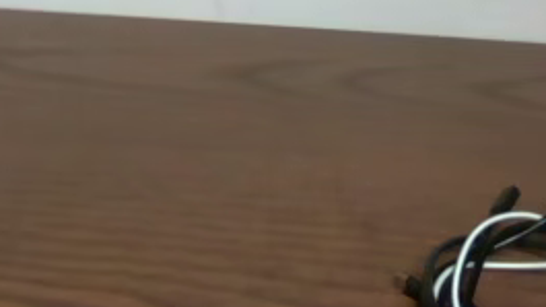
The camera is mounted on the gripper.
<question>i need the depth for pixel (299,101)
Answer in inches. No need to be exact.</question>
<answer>19</answer>
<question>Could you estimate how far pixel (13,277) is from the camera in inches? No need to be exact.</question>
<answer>14</answer>
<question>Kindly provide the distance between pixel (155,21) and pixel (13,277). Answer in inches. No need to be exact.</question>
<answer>12</answer>
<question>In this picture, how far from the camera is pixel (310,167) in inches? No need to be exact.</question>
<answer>17</answer>
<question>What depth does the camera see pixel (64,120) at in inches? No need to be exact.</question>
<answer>18</answer>
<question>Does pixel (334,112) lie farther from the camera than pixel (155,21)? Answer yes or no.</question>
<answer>No.</answer>
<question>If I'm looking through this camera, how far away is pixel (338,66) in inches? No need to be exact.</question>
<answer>21</answer>
